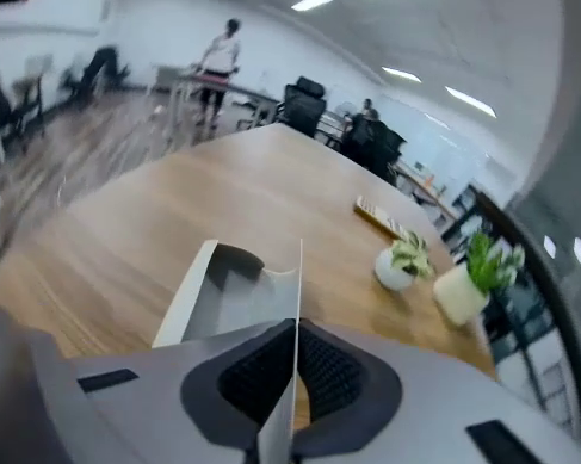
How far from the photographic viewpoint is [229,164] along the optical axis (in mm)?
304

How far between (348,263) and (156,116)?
3.462m

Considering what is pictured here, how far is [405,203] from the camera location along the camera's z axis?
0.652m

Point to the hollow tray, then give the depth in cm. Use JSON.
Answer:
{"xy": [217, 297], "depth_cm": 13.9}

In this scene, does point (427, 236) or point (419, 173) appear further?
point (419, 173)

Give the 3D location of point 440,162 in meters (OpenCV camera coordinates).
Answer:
(3.805, -1.777, 3.565)

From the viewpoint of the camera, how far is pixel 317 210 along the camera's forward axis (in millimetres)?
304

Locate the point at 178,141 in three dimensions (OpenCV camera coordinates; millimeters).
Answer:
(-1384, -1105, 1889)

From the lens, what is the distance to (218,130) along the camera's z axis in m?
2.618

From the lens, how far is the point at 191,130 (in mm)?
2249

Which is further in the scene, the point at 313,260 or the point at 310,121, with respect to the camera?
the point at 310,121

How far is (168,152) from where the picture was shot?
5.407 feet

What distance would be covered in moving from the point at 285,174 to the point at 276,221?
0.518 ft

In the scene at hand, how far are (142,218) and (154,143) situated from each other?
2.253 meters

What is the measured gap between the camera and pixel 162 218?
6.65 inches

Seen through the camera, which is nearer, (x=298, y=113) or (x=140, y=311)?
(x=140, y=311)

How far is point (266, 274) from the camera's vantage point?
172mm

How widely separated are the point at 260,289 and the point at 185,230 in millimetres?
97
